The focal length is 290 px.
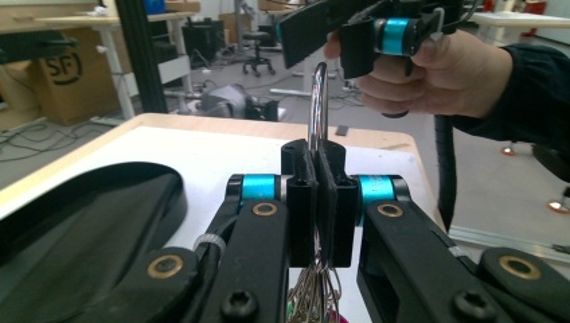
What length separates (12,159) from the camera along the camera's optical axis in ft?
5.699

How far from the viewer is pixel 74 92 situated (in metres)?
2.111

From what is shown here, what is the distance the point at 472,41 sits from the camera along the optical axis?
210 mm

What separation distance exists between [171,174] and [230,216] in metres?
0.285

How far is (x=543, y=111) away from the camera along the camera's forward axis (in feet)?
0.801

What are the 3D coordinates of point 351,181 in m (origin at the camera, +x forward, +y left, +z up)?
(0.085, -0.019, -0.006)

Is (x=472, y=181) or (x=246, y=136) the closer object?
(x=246, y=136)

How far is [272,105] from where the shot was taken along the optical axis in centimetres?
192.5

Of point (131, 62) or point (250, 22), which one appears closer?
point (131, 62)

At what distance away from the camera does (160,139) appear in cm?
50.9

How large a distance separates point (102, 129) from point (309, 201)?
2426 millimetres

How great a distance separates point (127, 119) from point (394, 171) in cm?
215.8

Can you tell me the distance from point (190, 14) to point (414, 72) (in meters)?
2.457

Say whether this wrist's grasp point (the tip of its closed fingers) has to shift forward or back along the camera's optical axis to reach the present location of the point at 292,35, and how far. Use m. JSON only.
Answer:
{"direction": "forward", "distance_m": 0.039}

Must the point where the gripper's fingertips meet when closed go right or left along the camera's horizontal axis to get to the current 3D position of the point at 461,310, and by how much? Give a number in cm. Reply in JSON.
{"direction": "right", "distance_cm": 1.7}

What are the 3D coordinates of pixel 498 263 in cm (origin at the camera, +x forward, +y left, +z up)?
(5.5, -4.0, -1.9)

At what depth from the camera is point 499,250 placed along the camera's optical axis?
5.7cm

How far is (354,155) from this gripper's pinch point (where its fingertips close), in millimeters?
348

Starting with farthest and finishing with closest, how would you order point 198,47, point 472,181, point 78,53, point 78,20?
point 198,47 → point 78,53 → point 78,20 → point 472,181

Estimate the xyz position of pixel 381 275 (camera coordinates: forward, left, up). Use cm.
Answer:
(7.3, -2.4, -2.8)

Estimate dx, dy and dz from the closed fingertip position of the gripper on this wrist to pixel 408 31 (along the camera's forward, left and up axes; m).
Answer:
(0.053, -0.061, 0.082)

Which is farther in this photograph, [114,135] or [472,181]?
[472,181]

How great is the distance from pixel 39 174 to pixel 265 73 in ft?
10.529

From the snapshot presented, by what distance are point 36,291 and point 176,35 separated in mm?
2650

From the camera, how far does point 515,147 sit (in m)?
1.778

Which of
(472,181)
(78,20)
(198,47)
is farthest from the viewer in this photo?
(198,47)

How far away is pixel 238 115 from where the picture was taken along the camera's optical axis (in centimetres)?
193.6
